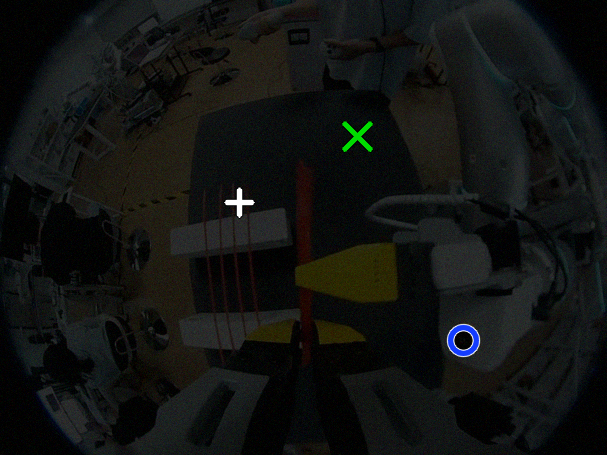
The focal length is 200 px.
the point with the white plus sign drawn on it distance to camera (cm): 52.0
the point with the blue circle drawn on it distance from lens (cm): 9.9
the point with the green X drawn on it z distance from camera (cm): 55.3
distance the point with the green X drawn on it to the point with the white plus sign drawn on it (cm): 39.9
